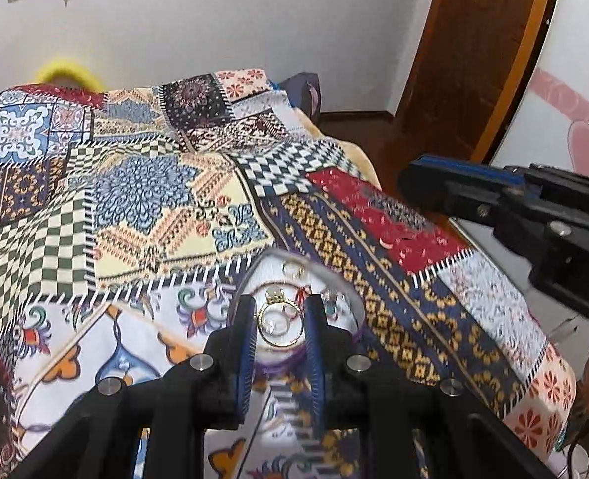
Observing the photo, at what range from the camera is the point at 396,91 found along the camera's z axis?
6.434 ft

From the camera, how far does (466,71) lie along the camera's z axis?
55.93 inches

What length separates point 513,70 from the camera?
2.449 feet

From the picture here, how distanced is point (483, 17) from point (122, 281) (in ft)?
6.711

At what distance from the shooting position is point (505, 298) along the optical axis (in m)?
0.287

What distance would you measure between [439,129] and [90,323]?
6.695 feet

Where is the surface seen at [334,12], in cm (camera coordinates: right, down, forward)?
(22.8, -121.2, 130.2)

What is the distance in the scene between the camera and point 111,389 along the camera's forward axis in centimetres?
6.1

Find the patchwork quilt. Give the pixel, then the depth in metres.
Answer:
(142, 210), 0.275 metres

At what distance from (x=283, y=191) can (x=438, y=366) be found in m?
0.247

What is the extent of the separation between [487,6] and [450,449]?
80.82 inches

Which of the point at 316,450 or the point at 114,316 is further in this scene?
the point at 114,316

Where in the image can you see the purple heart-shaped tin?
(350,300)

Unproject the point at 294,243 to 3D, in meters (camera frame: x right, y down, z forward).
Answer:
(0.000, 0.004, 0.293)

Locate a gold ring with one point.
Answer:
(279,325)

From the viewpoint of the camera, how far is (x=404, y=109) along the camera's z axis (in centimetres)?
194.7

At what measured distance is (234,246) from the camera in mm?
282

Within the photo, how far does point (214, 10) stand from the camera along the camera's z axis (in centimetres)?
102.5

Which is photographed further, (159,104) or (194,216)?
(159,104)
